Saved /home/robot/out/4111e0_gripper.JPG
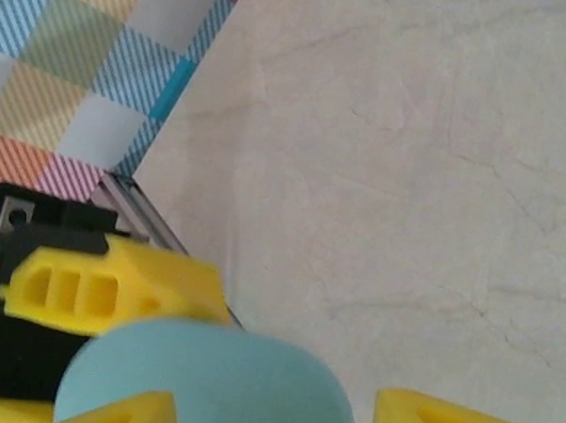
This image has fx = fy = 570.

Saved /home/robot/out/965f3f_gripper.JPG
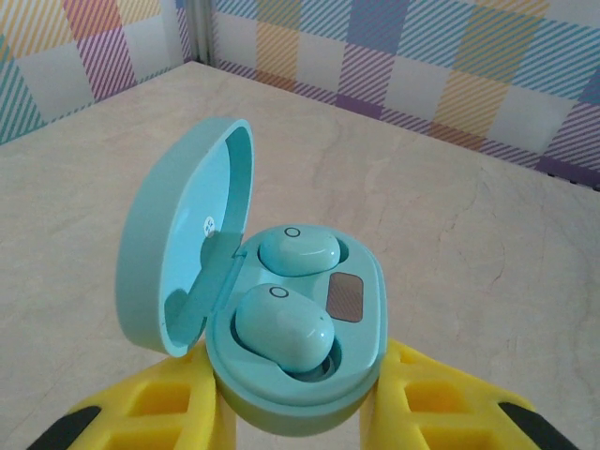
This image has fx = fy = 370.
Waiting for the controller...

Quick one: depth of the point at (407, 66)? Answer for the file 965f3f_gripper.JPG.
The depth is 58.8 centimetres.

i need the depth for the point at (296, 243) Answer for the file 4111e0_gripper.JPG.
Depth: 50.2 centimetres.

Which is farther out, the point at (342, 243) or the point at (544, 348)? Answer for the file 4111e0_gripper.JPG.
Farther: the point at (342, 243)

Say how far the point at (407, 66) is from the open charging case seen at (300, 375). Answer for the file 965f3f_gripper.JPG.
They're about 61.8 centimetres apart.

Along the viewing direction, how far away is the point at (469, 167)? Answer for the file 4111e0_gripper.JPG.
41.6 centimetres, roughly.

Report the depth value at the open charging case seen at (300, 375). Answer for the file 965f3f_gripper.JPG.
Maybe 7.1 centimetres.

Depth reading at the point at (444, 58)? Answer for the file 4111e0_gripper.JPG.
It's about 44.9 centimetres away.

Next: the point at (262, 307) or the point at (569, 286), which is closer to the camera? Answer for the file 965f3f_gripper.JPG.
The point at (262, 307) is closer.

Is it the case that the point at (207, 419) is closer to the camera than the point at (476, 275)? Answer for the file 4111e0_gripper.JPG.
Yes.

